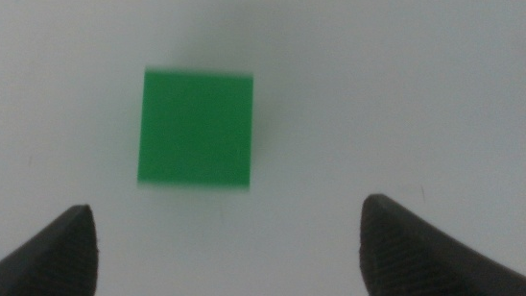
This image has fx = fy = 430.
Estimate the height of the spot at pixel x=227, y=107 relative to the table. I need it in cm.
5.0 centimetres

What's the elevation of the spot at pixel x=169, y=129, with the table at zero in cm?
5.0 centimetres

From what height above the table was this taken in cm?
24.1 centimetres

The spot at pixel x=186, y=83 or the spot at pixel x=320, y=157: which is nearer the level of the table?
The spot at pixel x=320, y=157

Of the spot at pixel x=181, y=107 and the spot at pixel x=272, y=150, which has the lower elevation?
The spot at pixel x=272, y=150

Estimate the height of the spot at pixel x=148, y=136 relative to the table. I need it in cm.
5.0 centimetres

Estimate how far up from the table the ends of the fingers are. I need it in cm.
11.9 centimetres

